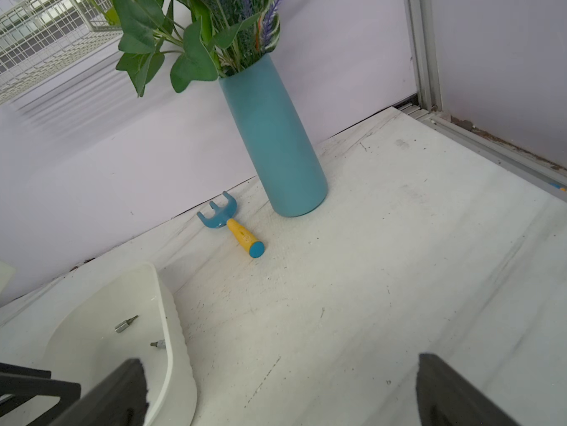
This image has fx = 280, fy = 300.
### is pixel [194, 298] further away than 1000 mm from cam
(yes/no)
No

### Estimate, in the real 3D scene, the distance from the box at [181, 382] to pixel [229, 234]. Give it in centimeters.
25.0 cm

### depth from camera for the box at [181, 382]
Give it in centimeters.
26.8 cm

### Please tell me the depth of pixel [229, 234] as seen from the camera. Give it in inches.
19.3 in

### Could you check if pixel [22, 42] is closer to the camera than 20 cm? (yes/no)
No

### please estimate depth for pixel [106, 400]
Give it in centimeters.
7.5 cm

